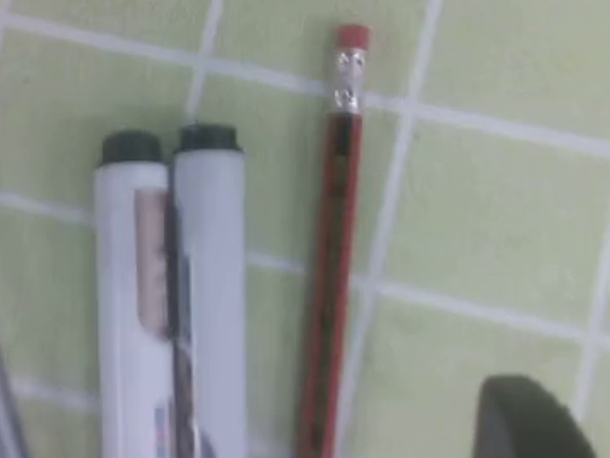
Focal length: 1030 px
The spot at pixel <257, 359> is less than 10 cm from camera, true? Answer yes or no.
no

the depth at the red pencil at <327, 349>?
approx. 22.8 cm

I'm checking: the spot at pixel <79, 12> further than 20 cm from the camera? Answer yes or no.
yes

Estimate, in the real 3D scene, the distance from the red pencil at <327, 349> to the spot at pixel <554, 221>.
approx. 5.8 cm

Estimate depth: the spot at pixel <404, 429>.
approx. 23.1 cm

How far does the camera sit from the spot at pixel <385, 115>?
approx. 24.0 cm

